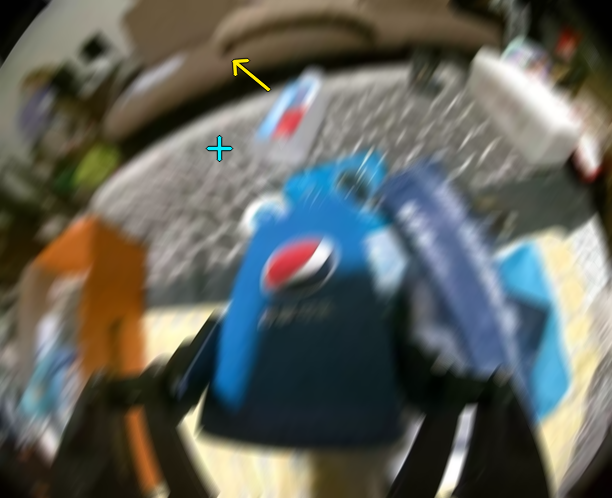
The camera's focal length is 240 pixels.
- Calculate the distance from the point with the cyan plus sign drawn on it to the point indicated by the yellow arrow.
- 59.0 cm
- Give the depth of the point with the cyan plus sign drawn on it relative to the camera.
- 29.7 cm
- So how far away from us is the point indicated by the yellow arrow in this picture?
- 58.0 cm
